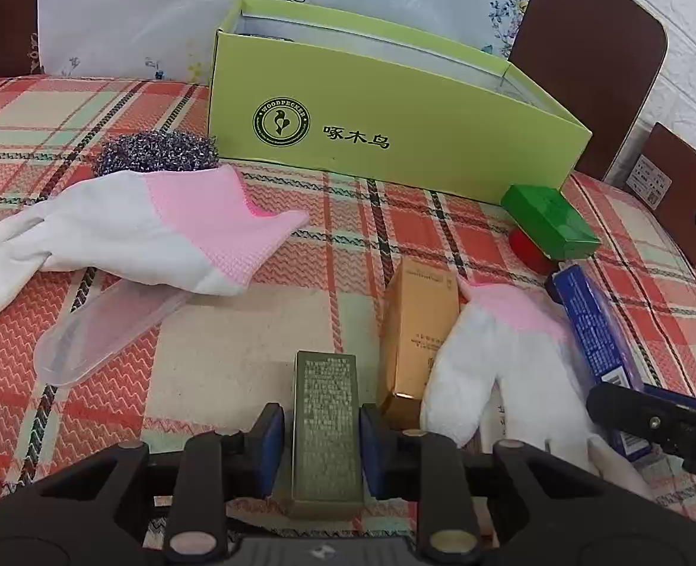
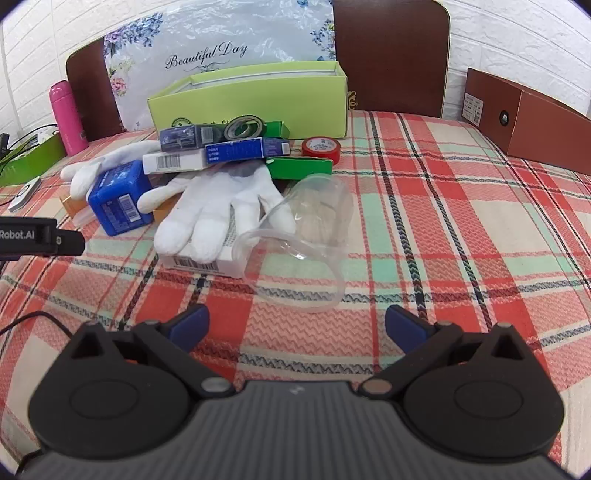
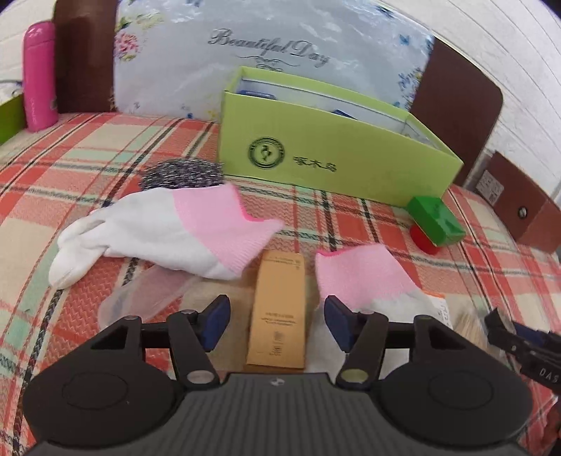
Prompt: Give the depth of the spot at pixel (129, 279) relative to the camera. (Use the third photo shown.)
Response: 0.158 meters

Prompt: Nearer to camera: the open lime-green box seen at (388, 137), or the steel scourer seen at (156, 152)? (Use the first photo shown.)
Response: the steel scourer

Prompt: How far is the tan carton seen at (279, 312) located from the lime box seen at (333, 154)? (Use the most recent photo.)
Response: 0.170 meters

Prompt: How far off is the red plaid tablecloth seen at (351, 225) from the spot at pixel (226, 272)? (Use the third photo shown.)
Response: 0.146 meters

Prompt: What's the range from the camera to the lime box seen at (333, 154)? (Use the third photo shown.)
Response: 0.247 meters

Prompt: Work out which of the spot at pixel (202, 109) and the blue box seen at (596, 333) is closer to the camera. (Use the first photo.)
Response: the blue box seen at (596, 333)

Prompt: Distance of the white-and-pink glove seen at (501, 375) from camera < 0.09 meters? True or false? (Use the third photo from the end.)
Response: false

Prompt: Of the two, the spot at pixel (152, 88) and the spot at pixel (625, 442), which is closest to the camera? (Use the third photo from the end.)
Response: the spot at pixel (625, 442)

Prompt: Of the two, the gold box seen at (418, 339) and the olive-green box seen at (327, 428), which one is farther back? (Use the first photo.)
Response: the gold box

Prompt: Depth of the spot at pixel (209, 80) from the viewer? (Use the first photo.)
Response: 0.394 meters

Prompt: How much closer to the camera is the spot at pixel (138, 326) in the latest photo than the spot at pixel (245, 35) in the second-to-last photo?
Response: 0.300 meters

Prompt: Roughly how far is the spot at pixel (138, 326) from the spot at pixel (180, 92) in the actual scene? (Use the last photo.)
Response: 0.378 meters

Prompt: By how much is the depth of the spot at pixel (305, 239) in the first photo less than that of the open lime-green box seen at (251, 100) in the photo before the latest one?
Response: 0.075 meters

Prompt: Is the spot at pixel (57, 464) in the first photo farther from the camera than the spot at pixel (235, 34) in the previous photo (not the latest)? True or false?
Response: false

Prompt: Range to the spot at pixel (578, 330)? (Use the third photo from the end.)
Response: 0.205 meters

